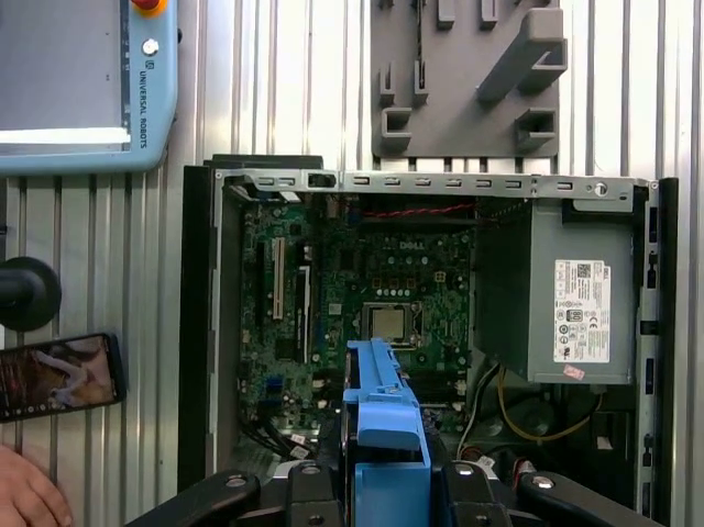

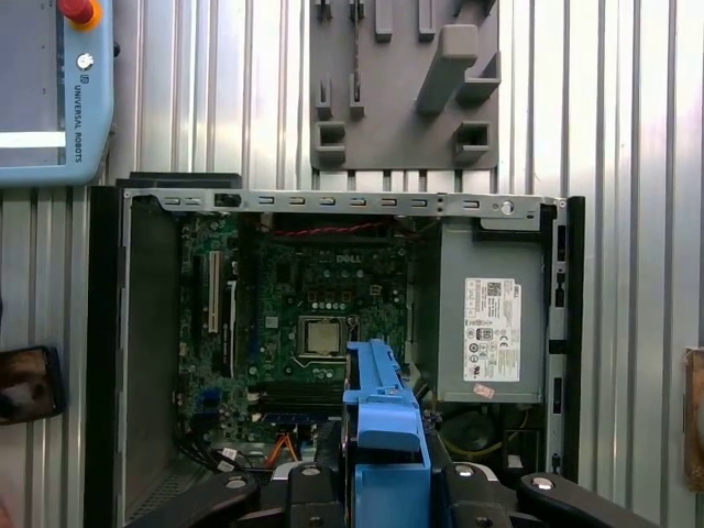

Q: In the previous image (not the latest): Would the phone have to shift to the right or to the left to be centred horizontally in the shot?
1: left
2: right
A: 2: right
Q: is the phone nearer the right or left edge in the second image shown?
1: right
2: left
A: 2: left
